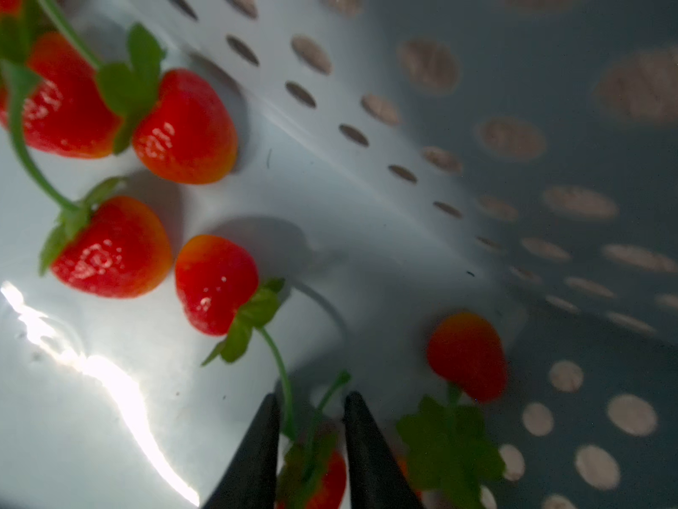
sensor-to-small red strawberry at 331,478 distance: 9.5 centimetres
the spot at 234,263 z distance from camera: 7.5 centimetres
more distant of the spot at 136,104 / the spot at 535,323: The spot at 535,323
